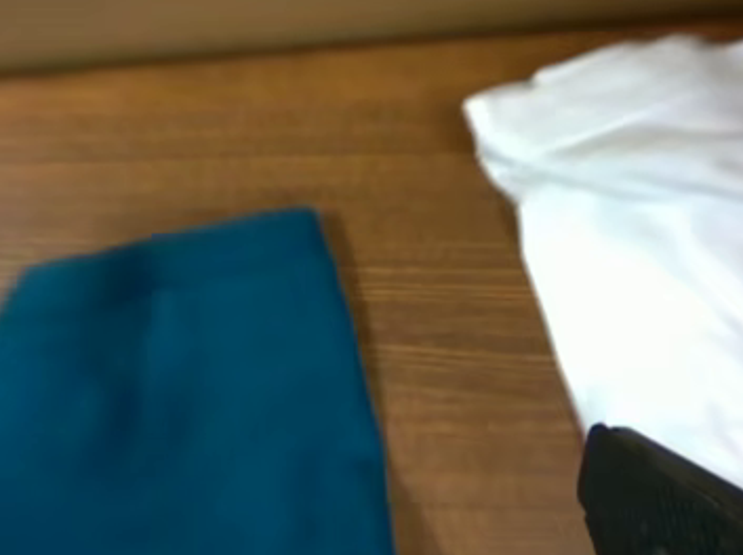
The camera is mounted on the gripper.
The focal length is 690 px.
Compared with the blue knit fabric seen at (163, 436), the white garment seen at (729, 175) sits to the right in the photo.
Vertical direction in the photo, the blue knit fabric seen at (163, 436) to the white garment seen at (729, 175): up.
